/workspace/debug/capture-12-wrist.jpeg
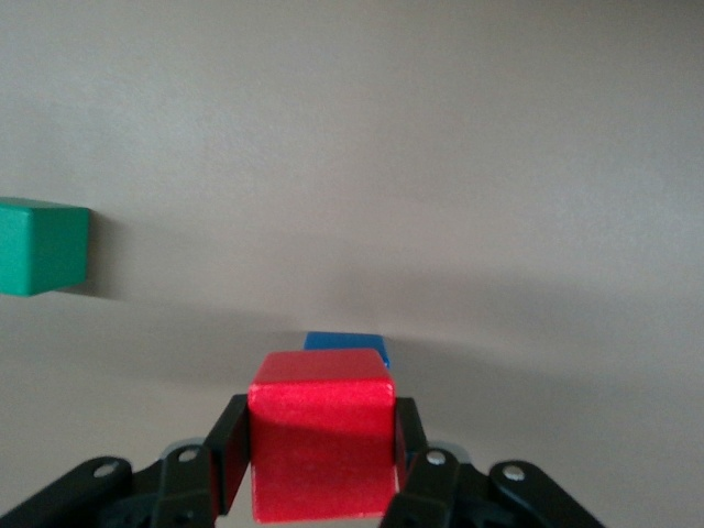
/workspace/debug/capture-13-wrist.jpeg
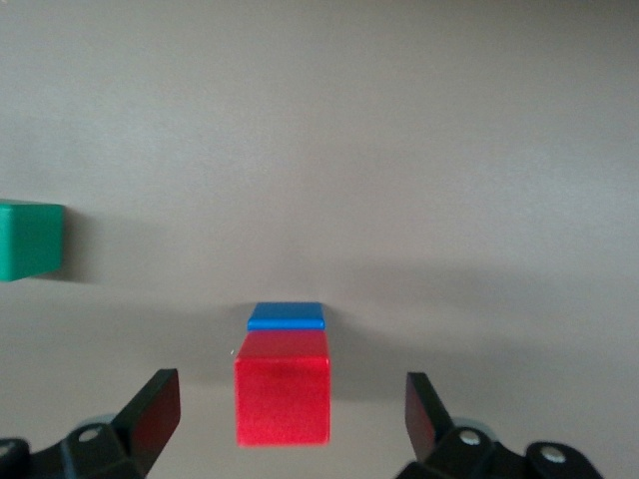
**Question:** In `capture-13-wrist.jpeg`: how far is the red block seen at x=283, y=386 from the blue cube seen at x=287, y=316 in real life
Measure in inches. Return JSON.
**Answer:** {"result_in": 2.4}

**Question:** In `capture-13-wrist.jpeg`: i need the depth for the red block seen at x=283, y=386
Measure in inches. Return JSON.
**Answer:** {"result_in": 8.0}

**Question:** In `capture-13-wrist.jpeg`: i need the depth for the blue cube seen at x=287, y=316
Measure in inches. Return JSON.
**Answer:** {"result_in": 10.2}

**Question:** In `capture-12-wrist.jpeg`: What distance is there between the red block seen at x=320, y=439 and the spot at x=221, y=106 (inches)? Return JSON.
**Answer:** {"result_in": 8.4}

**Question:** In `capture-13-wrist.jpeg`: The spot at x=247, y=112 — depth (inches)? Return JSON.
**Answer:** {"result_in": 11.3}

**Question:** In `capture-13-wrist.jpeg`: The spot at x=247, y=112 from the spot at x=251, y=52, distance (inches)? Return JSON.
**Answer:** {"result_in": 1.7}

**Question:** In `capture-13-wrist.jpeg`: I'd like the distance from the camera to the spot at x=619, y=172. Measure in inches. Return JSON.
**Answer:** {"result_in": 11.6}

